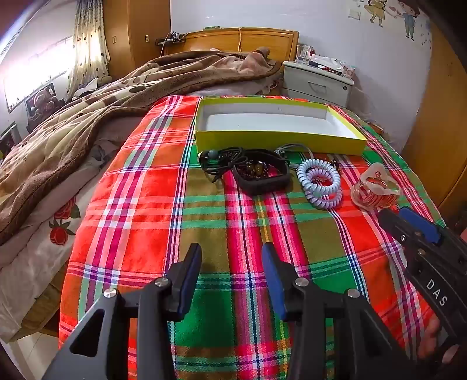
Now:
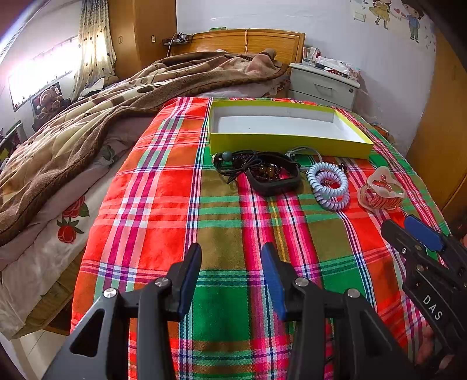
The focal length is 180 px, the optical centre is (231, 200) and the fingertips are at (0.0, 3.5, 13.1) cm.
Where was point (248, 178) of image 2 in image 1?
[234, 176]
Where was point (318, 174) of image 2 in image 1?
[308, 171]
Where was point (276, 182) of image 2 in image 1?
[264, 180]
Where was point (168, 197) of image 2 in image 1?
[153, 197]
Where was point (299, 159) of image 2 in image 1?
[289, 156]
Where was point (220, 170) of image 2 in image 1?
[206, 168]
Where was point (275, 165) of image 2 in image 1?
[263, 162]
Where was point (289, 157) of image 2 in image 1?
[279, 154]
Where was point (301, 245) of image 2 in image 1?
[289, 246]
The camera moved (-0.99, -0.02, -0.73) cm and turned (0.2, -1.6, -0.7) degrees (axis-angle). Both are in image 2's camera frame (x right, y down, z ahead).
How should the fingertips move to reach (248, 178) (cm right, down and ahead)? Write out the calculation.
Match in image 1: (234, 176)
Lens distortion: small
Corrected for the turn = (234, 176) rotated by (-0.2, 1.6, 0.7) degrees = (239, 177)
Parallax in x = 239 − 248 = -9 px, too small to triangulate
Depth ≈ 19.5 cm
Right of the camera = (x − centre x) × depth / focal length = (248 − 231) × 19.5 / 180 = 1.8 cm
Down from the camera = (y − centre y) × depth / focal length = (178 − 200) × 19.5 / 180 = -2.4 cm
From the fingertips = (right, down, depth) − fingertips = (1.8, -2.4, 19.5) − (0.0, 3.5, 13.1) = (1.8, -5.9, 6.4) cm
If I closed now, would that point be between the fingertips? no
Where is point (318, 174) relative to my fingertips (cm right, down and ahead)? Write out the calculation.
Match in image 1: (308, 171)
Lens distortion: small
Corrected for the turn = (308, 171) rotated by (-0.2, 1.6, 0.7) degrees = (314, 172)
Parallax in x = 314 − 318 = -4 px, too small to triangulate
Depth ≈ 20.0 cm
Right of the camera ≈ 10.7 cm
Down from the camera ≈ -3.2 cm
From the fingertips = (right, down, depth) − fingertips = (10.7, -3.2, 20.0) − (0.0, 3.5, 13.1) = (10.7, -6.7, 6.9) cm
If I closed now, would that point be between the fingertips? no
